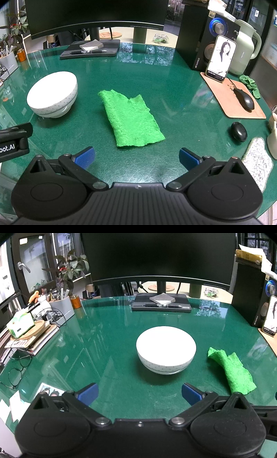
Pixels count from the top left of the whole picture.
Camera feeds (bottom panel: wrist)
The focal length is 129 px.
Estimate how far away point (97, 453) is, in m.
0.037
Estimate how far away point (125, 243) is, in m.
0.298
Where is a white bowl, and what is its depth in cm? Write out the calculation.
Location: (166, 349)
Edge pixels: (136, 348), (195, 352)
Apparent size = √((195 - 136)² + (352 - 348)²) = 59 px
Actual size ≈ 10.1 cm
Distance = focal length · actual size / apparent size = 129 · 10.1 / 59 = 22.1 cm
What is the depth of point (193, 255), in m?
0.300
